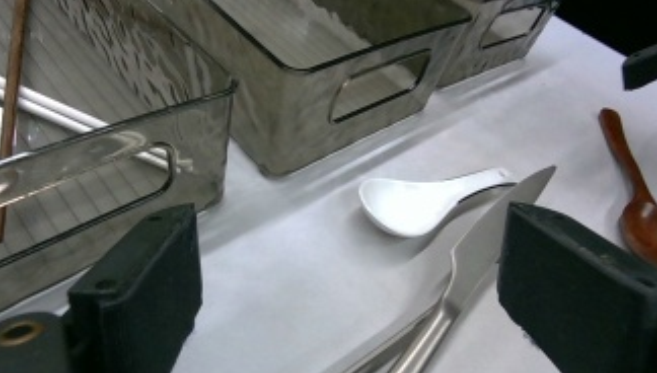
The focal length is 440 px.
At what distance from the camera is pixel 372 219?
23.1 cm

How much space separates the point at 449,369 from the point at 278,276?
0.092 meters

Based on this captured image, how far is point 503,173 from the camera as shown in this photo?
296mm

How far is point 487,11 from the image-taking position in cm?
32.0

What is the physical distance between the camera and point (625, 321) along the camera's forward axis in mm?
69

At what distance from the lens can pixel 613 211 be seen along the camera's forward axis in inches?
12.29

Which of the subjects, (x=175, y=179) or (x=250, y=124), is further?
(x=250, y=124)

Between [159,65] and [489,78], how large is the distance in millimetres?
286

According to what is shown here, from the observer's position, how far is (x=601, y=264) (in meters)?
0.074

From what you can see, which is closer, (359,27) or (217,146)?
(217,146)

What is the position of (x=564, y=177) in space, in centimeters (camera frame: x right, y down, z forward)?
(17.3, -0.6, 32.6)

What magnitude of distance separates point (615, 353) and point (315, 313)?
15.1 centimetres

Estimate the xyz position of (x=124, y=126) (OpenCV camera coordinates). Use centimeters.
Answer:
(-7.4, -2.2, 15.7)

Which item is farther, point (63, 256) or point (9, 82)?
point (9, 82)

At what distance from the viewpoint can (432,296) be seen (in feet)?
0.755

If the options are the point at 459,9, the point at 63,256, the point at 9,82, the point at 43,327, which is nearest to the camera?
the point at 43,327

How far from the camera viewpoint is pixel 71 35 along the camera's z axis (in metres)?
0.303

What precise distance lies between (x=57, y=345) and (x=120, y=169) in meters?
0.197

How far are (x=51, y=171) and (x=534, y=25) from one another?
1.293 feet

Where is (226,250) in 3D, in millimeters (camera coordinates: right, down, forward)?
(-52, 32, 220)

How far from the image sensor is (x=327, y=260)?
0.756 ft

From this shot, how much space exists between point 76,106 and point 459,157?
0.251 metres

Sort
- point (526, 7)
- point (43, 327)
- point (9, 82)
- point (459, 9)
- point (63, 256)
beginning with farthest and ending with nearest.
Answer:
point (526, 7) > point (459, 9) > point (9, 82) > point (63, 256) > point (43, 327)
